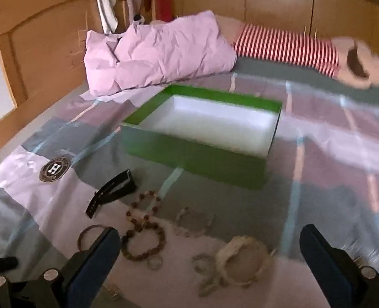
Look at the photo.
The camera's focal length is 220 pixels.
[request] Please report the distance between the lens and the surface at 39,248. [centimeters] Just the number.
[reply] 26.9
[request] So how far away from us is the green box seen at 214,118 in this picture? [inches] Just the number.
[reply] 20.7
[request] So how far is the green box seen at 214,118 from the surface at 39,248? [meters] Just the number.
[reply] 0.462
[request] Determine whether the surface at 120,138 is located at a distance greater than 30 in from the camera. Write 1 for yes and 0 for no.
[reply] 0
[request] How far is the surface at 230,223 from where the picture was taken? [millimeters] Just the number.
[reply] 304
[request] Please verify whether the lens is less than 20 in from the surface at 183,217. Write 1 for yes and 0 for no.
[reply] 1
